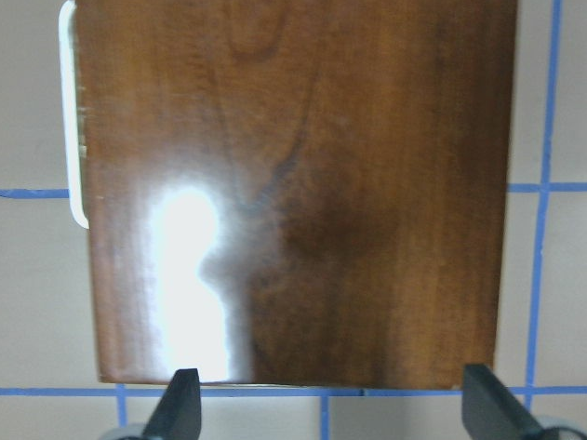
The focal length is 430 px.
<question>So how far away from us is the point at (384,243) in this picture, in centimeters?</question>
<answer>24.6 cm.</answer>
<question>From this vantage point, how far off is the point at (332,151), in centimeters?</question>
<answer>23.7 cm.</answer>
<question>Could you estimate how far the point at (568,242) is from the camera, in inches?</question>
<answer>19.1 in.</answer>
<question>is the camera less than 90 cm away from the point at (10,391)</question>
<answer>Yes.</answer>
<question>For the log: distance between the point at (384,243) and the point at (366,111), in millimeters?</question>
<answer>75 mm.</answer>
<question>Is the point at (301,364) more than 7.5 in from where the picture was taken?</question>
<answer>Yes.</answer>
